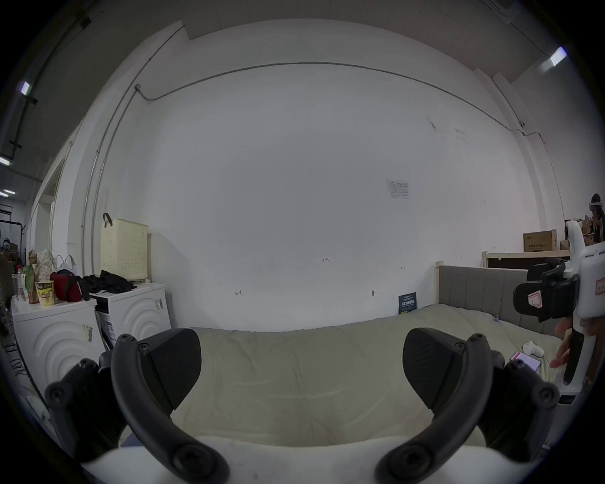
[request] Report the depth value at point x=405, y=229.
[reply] About 127.3 centimetres
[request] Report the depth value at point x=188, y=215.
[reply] About 125.3 centimetres
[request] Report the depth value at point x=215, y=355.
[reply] About 75.1 centimetres
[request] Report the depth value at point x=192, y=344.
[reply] About 7.0 centimetres
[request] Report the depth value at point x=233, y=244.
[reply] About 124.2 centimetres
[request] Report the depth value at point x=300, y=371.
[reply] About 64.1 centimetres
